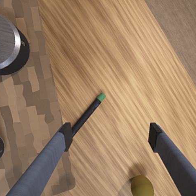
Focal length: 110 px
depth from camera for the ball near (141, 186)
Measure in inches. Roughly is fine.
7 in
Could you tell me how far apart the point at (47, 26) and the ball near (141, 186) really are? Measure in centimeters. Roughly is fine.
32 cm
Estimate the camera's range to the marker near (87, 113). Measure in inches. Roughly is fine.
8 in
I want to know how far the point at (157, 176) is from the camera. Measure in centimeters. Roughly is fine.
22 cm
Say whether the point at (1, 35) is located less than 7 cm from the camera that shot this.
No
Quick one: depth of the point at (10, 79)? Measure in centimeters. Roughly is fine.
19 cm
